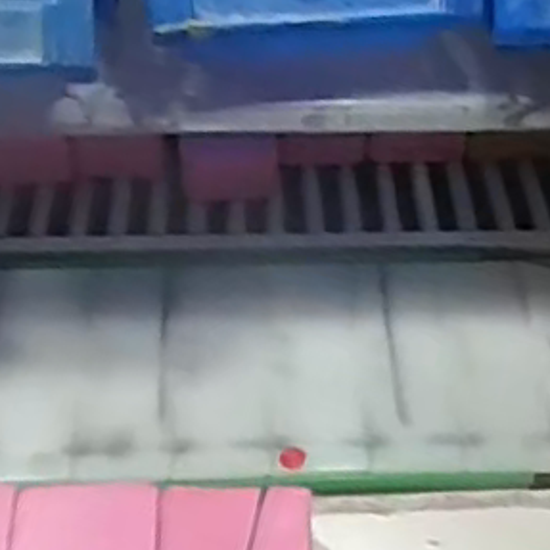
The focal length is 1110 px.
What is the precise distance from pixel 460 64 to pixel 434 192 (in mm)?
113

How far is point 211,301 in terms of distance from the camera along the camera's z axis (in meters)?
0.48

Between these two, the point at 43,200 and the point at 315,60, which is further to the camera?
the point at 43,200

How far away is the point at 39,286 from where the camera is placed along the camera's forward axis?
1.610 feet

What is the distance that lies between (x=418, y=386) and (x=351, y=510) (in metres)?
0.06

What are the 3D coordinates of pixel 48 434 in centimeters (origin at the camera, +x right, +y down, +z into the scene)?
(-8.8, 6.2, 43.7)

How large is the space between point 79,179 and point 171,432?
0.531 ft

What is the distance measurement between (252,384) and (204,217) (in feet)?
0.35

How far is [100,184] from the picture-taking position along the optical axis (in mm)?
544

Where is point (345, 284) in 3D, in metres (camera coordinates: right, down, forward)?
(0.031, 0.004, 0.491)

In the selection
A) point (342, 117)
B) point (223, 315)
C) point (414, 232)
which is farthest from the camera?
point (414, 232)

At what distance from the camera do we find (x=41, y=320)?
477mm

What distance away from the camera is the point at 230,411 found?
445 mm

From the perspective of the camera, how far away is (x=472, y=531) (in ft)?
1.38

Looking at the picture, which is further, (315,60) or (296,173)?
(296,173)

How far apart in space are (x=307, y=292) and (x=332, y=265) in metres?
0.02

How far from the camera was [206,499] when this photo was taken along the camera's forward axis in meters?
0.39

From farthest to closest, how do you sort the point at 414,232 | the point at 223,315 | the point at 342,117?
the point at 414,232, the point at 223,315, the point at 342,117

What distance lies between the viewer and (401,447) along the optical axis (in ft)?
1.43

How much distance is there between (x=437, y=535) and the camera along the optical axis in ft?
1.38

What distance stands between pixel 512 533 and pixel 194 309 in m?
0.16

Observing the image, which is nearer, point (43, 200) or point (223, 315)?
point (223, 315)

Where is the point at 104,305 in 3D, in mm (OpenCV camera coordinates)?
(-73, 13, 483)
